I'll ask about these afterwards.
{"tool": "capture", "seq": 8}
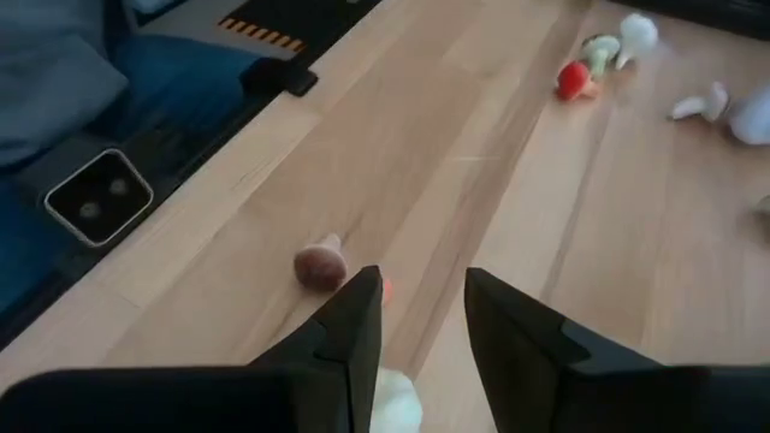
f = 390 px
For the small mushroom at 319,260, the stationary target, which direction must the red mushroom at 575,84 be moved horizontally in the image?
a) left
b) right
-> a
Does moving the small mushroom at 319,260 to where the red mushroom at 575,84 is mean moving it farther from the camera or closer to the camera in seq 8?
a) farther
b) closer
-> a
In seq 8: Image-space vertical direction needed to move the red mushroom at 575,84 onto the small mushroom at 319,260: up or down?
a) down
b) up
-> a
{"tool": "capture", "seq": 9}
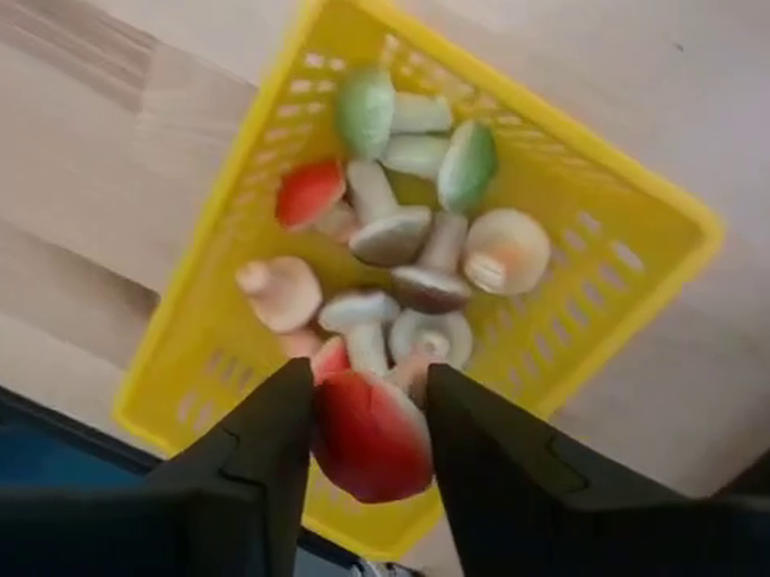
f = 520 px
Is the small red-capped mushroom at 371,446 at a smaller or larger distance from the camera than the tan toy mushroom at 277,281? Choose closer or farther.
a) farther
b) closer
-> b
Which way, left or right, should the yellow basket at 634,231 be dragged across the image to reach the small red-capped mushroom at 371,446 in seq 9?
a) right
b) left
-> b
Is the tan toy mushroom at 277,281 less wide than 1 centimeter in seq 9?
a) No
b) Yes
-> a
